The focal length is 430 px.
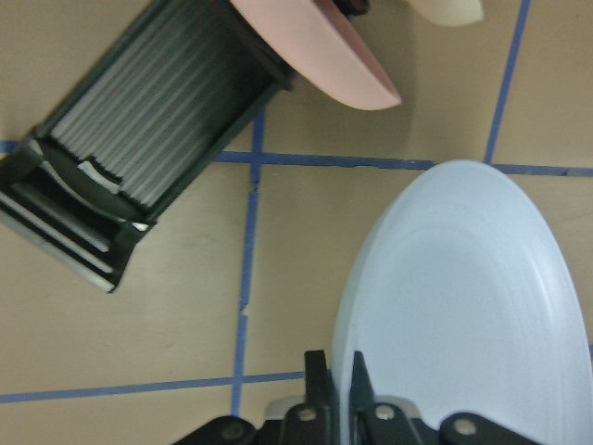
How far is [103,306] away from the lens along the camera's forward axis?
0.39 meters

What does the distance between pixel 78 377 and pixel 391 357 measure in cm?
34.7

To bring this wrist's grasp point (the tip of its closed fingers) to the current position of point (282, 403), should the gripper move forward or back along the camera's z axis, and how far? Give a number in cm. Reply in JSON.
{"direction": "back", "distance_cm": 3.8}

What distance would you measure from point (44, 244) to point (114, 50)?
0.15 meters

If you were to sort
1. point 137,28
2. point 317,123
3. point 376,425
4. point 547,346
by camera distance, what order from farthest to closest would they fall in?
point 317,123
point 137,28
point 547,346
point 376,425

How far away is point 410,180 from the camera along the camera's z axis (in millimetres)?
425

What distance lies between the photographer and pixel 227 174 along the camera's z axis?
0.38m

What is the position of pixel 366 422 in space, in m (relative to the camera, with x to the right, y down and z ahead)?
(0.017, 0.050, 0.109)

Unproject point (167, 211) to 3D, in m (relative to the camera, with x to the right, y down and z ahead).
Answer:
(-0.115, -0.011, 0.376)

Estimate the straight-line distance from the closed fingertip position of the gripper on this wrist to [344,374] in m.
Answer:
0.03

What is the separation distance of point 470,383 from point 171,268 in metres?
0.27

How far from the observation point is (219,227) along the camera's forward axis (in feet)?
1.29

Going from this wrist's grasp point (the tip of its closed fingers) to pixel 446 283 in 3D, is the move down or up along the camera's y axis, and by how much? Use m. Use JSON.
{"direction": "up", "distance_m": 0.029}

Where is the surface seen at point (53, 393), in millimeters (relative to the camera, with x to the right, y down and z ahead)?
(-235, 162, 409)

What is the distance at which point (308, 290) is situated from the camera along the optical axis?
0.44 meters

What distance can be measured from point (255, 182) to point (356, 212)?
0.11 meters

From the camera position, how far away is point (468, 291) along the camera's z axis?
215 mm

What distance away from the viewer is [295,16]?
189mm

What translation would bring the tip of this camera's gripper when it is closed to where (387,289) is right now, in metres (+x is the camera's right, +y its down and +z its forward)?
(0.025, -0.030, 0.023)

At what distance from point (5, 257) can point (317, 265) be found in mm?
274

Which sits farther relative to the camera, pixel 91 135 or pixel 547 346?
pixel 91 135

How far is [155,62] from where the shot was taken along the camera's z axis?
32.5 centimetres

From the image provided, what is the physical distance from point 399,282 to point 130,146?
24.9 cm

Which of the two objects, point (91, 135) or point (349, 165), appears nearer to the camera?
point (91, 135)

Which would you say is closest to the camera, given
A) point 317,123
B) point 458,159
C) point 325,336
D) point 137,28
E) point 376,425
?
point 376,425

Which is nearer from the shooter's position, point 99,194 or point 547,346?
point 547,346

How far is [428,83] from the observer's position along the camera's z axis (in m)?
0.40
